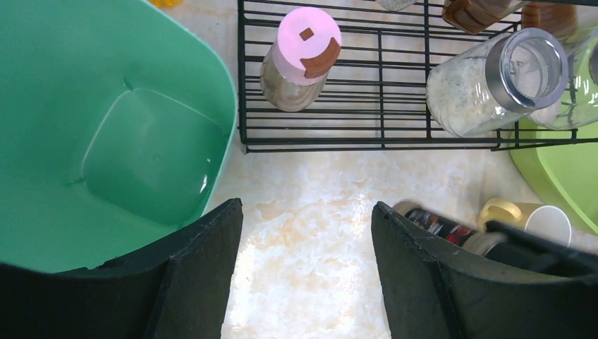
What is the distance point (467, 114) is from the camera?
0.289 metres

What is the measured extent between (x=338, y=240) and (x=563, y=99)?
0.326 meters

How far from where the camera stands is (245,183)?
1.482 feet

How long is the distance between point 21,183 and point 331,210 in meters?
0.378

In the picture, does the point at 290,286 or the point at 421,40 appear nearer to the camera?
the point at 290,286

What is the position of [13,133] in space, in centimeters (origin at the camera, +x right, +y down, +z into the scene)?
(-28.1, -3.4, 29.2)

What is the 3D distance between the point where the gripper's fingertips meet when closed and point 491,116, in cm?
22.5

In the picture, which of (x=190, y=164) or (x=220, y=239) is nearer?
(x=220, y=239)

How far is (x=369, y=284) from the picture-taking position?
0.487 metres

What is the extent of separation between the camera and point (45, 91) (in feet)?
0.995

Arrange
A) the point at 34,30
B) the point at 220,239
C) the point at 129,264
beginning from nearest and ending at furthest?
the point at 129,264, the point at 220,239, the point at 34,30

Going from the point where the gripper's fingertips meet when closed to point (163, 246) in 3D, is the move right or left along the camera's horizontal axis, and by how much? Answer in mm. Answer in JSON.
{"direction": "left", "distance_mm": 41}

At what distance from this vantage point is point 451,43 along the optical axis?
1.677ft

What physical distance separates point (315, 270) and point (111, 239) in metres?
0.286

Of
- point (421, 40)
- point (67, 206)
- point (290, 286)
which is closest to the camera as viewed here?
point (67, 206)

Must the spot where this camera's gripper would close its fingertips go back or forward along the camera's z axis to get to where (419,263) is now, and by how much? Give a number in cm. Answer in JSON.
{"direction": "back", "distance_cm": 6.3}

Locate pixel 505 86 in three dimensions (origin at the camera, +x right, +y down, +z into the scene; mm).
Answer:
(165, -68, 248)

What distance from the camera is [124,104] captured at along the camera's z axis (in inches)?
16.50

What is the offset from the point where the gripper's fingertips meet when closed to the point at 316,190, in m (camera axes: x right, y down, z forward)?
(0.019, 0.013, 0.322)

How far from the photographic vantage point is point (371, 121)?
0.485 meters

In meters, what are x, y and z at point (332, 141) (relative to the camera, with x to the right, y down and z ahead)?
(0.044, -0.043, 0.471)

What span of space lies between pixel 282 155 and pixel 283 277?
185 millimetres

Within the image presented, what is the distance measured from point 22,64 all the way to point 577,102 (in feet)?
1.710

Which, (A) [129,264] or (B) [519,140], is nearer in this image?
(A) [129,264]

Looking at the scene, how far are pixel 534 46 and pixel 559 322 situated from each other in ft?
0.958

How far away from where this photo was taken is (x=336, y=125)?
1.559 feet

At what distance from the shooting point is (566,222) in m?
0.435
